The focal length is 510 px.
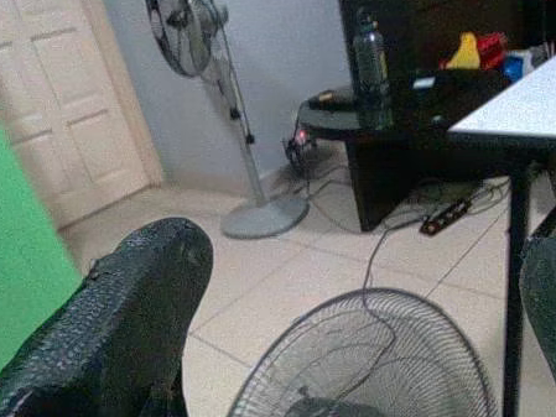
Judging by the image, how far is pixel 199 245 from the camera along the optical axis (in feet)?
0.323

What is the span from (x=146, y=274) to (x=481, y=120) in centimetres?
63.9

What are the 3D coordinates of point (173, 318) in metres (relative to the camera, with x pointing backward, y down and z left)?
(-0.083, 0.018, 0.016)

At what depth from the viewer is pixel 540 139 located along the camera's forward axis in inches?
21.51

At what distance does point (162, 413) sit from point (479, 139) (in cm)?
58.9

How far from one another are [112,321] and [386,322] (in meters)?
0.612

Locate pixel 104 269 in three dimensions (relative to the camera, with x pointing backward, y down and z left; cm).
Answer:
(-7.9, 0.9, 2.6)

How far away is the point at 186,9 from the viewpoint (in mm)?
1565

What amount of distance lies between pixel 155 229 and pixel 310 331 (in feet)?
1.826

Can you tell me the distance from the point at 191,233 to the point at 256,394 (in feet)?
1.802

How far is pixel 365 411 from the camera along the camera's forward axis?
2.074 feet

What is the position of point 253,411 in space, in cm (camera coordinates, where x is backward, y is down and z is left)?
(-59.6, 23.7, 2.7)

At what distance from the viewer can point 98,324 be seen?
6.6 cm

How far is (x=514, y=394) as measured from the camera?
73.6 centimetres

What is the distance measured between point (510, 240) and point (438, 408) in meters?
0.239

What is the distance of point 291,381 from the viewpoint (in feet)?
2.032

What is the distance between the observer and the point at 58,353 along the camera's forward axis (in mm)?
64

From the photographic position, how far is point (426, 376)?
25.44 inches
